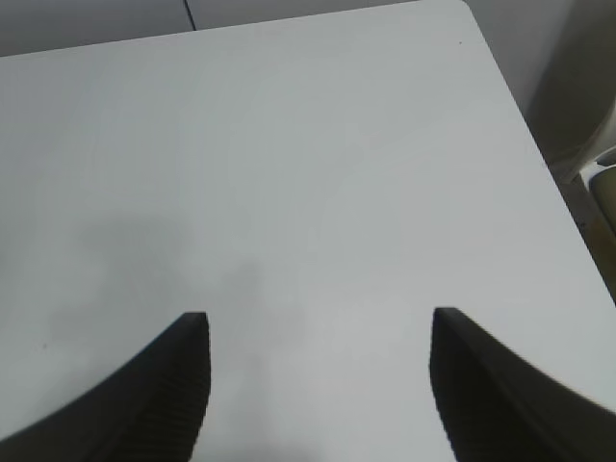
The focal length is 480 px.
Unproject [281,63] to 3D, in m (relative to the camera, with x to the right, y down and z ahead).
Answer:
(-0.033, -0.187, 0.596)

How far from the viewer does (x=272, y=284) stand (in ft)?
1.370

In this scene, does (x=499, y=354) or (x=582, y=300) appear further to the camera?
(x=582, y=300)

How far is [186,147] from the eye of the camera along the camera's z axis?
51.8 centimetres

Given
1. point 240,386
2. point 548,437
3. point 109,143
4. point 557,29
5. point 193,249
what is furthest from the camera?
point 557,29

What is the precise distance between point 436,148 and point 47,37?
1.839 ft

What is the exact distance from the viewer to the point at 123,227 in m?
0.459

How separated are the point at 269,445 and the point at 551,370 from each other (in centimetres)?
21.7

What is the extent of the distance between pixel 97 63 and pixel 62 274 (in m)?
0.305

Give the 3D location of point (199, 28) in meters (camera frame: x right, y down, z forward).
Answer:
(-0.159, -0.273, 0.711)

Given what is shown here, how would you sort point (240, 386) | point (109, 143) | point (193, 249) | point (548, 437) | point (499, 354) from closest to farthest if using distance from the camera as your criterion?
point (548, 437) → point (499, 354) → point (240, 386) → point (193, 249) → point (109, 143)

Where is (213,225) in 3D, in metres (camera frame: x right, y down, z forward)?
(-0.090, 0.011, 0.456)

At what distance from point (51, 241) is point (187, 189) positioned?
13.2cm

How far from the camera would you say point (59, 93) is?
576mm

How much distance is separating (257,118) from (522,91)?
0.631 m

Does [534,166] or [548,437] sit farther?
[534,166]

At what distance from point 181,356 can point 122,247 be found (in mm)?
378

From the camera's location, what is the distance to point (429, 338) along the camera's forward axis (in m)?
0.385

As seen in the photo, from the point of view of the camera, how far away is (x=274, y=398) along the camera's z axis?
362mm

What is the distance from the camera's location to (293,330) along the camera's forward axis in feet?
1.289

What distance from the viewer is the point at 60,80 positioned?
0.592 metres

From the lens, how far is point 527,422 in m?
0.071

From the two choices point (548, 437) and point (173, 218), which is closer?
point (548, 437)
